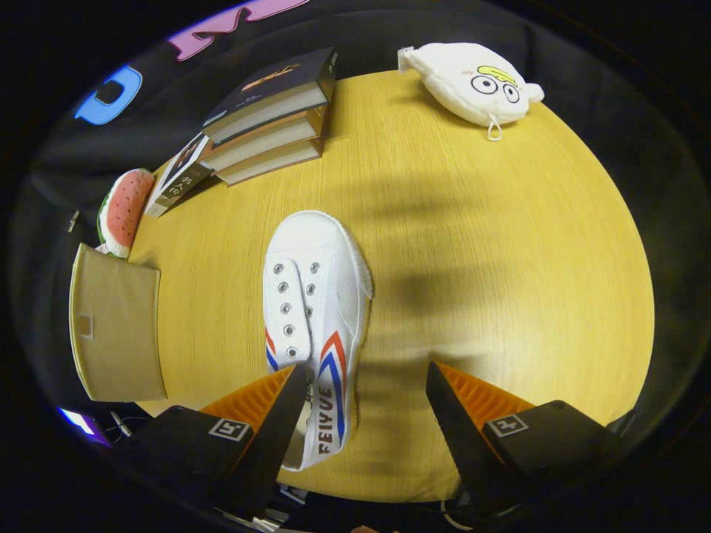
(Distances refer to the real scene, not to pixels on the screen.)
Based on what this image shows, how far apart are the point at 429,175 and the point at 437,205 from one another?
0.044 m

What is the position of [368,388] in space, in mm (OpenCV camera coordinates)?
(10, 116, 179)

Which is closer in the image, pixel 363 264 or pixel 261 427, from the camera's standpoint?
pixel 261 427

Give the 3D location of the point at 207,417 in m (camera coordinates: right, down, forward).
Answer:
(-0.062, 0.069, 0.066)

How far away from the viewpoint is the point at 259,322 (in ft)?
0.768

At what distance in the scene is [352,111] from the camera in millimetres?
303

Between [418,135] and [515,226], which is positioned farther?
[418,135]

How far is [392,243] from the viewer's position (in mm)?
213

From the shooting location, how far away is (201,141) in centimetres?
30.6

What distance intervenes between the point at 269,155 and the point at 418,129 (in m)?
0.191

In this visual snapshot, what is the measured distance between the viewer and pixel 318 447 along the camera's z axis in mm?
128

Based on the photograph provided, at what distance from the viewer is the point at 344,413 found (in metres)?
0.144

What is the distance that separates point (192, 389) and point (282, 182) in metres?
0.355

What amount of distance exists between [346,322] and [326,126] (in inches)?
12.57

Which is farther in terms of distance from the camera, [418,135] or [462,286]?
[418,135]

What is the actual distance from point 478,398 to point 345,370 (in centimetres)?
9.4

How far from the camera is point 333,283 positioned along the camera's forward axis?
171 millimetres

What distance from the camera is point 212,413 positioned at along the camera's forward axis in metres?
0.075

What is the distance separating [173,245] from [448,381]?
46.8 cm

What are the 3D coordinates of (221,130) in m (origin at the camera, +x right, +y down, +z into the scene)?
(-0.166, -0.191, 0.216)

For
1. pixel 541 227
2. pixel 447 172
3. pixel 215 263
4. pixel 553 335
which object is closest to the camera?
pixel 553 335

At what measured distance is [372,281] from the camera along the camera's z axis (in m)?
0.207

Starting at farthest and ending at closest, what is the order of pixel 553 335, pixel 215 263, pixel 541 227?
1. pixel 215 263
2. pixel 541 227
3. pixel 553 335
